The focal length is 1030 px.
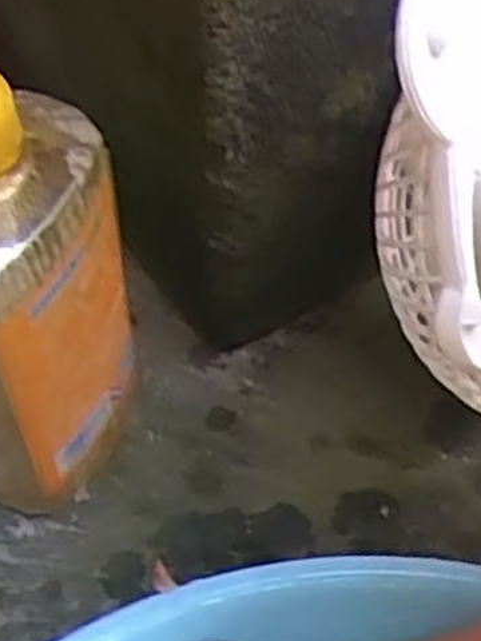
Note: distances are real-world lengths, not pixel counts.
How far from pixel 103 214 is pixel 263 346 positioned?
0.174 metres

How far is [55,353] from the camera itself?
0.442 m

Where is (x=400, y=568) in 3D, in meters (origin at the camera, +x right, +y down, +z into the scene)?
(0.057, 0.087, 0.356)

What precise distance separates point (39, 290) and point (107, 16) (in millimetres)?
183

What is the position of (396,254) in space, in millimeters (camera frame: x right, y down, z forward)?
(66, -28, 444)

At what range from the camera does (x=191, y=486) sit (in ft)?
1.741

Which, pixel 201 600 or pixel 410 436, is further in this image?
pixel 410 436

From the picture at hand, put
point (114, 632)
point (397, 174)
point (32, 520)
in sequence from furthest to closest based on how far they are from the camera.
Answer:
point (32, 520) → point (397, 174) → point (114, 632)

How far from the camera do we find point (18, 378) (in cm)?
42.5

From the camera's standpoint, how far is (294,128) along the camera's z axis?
0.464 m

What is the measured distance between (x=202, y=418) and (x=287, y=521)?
0.079 meters

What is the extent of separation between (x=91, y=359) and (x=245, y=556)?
0.124 m

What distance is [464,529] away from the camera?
51.1 cm

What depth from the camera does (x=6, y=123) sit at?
0.372m

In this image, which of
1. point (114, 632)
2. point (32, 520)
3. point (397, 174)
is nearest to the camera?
point (114, 632)

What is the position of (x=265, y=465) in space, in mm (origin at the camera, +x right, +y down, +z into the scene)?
(13, 76, 538)

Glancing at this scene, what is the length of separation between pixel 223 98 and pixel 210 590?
201 mm

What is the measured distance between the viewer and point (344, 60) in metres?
0.456

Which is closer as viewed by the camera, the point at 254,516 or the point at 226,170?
the point at 226,170

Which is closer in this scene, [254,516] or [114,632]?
[114,632]

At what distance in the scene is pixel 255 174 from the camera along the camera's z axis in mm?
470

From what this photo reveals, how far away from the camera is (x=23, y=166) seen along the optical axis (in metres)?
0.387
